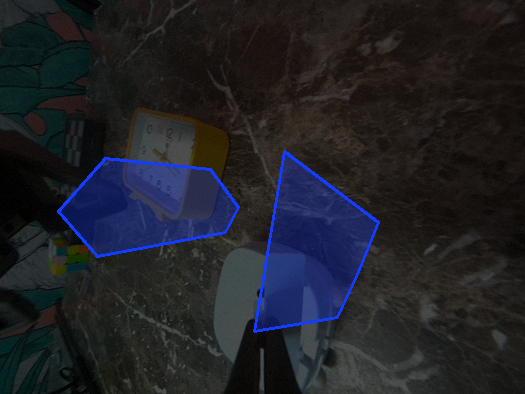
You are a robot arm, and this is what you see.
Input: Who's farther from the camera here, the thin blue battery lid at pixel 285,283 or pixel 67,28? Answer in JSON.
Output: {"answer": "pixel 67,28"}
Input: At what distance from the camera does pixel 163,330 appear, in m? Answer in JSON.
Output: {"answer_m": 0.293}
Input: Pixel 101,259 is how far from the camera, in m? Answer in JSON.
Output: {"answer_m": 0.428}
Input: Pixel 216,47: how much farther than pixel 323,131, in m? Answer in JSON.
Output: {"answer_m": 0.081}
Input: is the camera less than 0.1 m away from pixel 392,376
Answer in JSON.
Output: {"answer": false}
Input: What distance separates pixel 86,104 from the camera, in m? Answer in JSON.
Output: {"answer_m": 0.520}
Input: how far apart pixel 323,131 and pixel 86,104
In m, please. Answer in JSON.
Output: {"answer_m": 0.596}
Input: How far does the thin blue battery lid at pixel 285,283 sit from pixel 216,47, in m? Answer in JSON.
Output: {"answer_m": 0.265}
